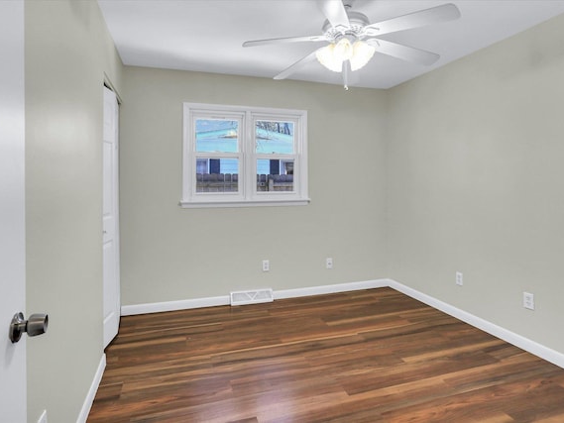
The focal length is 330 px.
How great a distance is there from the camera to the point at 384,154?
4.26 metres

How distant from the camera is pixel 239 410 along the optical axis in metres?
1.90

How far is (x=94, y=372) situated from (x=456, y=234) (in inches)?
128

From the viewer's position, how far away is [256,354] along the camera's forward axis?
2564 mm

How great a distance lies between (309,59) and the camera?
93.5 inches

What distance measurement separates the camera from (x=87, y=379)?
187 cm

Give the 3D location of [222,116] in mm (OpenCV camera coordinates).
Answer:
(-659, -1049, 3621)

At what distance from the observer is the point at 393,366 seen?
2.41 meters

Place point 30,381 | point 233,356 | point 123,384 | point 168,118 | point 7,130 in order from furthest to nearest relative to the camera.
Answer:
1. point 168,118
2. point 233,356
3. point 123,384
4. point 30,381
5. point 7,130

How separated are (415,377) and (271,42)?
7.92 ft

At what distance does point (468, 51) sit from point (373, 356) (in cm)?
278

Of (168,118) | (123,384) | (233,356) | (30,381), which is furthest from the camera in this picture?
(168,118)

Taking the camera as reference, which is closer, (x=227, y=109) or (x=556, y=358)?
(x=556, y=358)

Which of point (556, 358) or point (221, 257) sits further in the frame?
point (221, 257)

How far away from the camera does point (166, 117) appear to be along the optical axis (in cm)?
336

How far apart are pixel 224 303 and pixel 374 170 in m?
2.43

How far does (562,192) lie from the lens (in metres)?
2.42

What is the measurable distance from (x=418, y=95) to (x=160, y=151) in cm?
288

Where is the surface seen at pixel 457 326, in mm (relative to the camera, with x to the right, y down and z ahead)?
(1628, 1069, 3118)

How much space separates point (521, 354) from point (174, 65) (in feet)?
12.9

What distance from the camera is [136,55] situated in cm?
300

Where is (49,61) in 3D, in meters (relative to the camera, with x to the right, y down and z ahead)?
(-0.94, -0.61, 1.31)

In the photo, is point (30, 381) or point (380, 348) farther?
point (380, 348)
